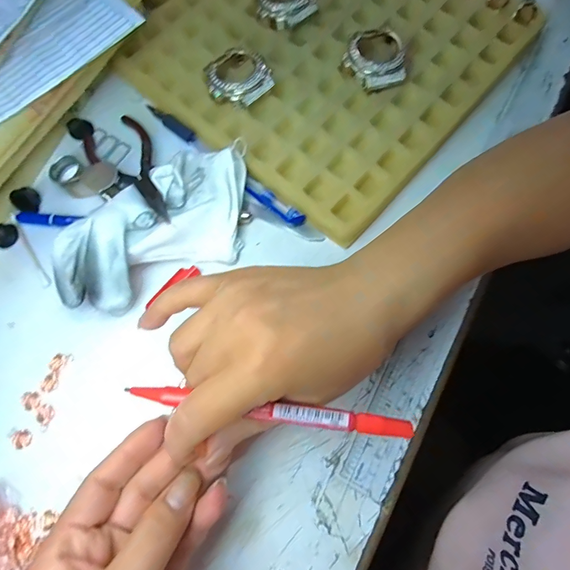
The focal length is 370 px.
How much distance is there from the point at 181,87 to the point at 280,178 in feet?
0.373

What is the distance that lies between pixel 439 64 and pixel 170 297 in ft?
0.869

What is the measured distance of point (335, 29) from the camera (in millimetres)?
299

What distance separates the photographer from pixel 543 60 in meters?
0.292

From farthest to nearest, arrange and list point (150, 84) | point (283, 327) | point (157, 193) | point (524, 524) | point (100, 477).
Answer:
point (150, 84)
point (157, 193)
point (524, 524)
point (100, 477)
point (283, 327)

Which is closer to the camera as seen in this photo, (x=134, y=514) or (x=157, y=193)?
(x=134, y=514)

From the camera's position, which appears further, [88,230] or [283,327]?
[88,230]

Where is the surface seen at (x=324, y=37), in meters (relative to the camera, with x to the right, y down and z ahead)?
(0.032, -0.199, 0.298)

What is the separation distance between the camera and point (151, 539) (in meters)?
0.165

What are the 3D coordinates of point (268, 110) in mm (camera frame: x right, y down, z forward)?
(-12, -133, 281)

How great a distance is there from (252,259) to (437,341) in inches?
5.26

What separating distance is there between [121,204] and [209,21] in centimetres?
18.2

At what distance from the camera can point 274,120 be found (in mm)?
278

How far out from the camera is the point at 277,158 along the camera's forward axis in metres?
0.266

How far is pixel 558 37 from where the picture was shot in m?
0.296

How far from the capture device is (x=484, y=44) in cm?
28.3

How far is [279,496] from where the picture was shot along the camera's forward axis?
0.712ft

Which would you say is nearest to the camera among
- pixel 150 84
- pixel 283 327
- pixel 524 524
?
pixel 283 327

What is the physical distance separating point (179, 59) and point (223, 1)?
7.3 cm

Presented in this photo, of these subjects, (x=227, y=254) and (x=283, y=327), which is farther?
(x=227, y=254)

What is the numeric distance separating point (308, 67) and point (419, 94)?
3.49 inches

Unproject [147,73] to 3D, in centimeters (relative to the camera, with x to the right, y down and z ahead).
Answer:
(-10.9, -16.8, 29.4)

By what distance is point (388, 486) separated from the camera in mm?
216
